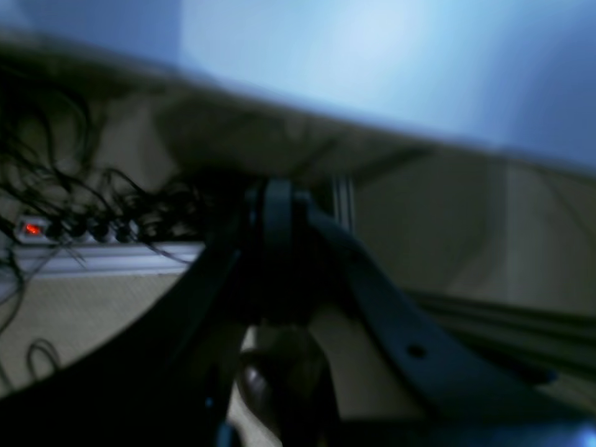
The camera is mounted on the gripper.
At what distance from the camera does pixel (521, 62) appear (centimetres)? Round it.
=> 21
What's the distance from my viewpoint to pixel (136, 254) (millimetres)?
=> 746
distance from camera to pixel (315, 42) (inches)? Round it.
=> 6
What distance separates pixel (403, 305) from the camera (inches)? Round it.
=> 3
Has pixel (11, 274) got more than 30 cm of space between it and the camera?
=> Yes
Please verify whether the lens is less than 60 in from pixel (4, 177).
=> Yes
